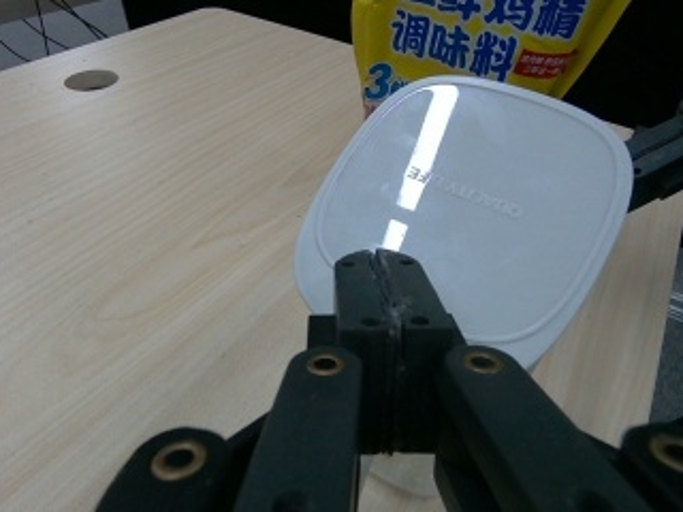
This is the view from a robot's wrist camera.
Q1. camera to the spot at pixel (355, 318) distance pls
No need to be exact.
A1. 8 centimeters

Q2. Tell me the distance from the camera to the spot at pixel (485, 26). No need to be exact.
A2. 23 centimeters

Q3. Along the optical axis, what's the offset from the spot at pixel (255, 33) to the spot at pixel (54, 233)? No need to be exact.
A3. -27 centimeters

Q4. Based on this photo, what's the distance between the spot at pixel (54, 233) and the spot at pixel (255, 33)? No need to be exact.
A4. 38 centimeters

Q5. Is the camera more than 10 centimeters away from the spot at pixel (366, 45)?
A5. yes

